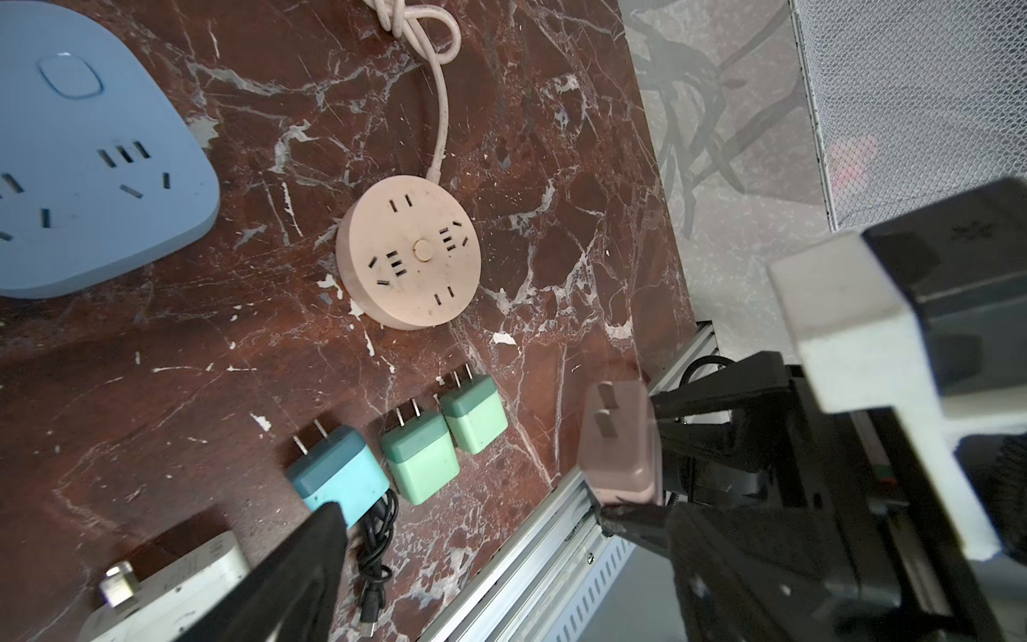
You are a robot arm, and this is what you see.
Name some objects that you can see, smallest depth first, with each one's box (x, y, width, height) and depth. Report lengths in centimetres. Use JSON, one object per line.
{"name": "white power strip", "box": [78, 531, 171, 111], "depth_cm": 15.8}
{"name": "blue charger", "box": [286, 420, 103, 106], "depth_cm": 21.2}
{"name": "black cable", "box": [357, 488, 41, 149], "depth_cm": 24.0}
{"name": "green charger", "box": [381, 401, 78, 104], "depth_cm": 24.6}
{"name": "round pink power strip", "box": [336, 175, 145, 155], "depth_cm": 25.0}
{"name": "green charger", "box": [439, 364, 69, 90], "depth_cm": 27.8}

